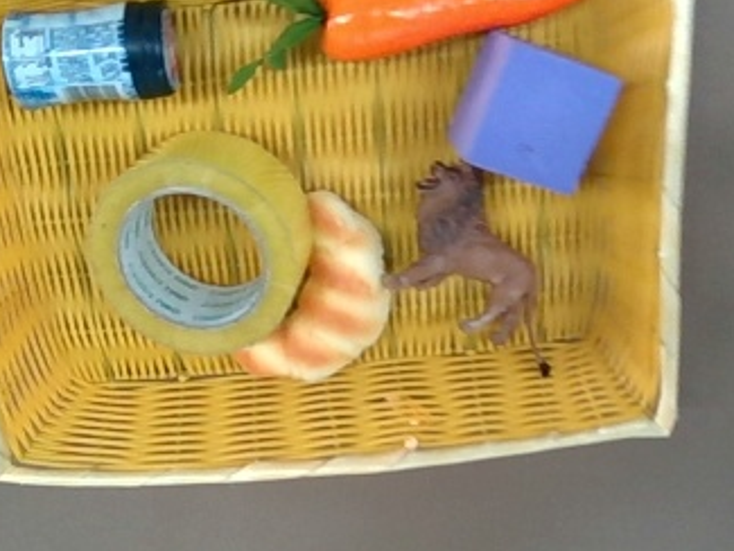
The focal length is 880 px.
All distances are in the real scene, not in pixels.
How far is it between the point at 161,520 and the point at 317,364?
0.174m

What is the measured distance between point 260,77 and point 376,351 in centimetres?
17.5

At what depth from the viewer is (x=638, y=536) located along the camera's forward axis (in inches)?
23.18

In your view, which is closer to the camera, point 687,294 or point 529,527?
point 687,294

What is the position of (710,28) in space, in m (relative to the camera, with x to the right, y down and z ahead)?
(0.187, -0.135, 0.476)

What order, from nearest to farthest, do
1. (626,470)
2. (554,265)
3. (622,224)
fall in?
(622,224) → (554,265) → (626,470)

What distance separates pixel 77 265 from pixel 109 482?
12.8 centimetres

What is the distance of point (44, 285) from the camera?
51.7cm

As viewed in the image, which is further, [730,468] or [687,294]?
[730,468]

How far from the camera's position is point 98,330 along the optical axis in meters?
0.529

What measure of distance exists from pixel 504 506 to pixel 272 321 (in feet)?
0.738

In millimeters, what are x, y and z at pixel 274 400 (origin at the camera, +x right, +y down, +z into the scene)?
(-56, 76, 527)

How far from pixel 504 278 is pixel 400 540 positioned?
210 mm

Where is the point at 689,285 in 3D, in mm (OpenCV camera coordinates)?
(195, 6, 527)

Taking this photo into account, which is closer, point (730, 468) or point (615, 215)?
point (615, 215)

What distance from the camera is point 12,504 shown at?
22.54 inches

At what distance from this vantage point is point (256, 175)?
0.449 meters

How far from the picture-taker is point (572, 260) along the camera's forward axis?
20.28 inches

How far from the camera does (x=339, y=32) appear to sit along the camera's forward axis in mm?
434

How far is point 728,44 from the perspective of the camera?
1.572ft

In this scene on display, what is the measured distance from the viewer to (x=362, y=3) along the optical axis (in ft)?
1.413

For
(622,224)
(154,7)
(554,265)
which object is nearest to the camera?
(154,7)

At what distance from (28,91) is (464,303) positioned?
0.264 metres
